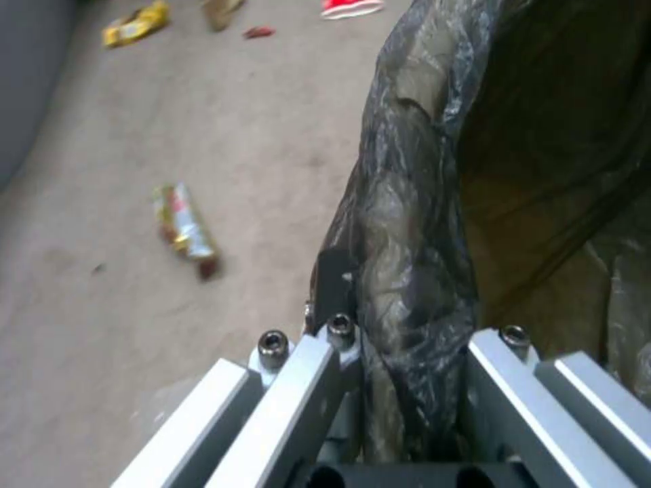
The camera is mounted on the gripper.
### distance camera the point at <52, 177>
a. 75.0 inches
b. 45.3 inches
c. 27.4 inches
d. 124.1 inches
c

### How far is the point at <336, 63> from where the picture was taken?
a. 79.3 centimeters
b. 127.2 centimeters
a

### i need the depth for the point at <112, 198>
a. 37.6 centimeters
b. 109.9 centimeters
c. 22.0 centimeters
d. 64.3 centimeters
d

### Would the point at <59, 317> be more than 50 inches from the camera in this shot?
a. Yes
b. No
b

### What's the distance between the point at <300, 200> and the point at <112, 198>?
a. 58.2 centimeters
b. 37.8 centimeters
b

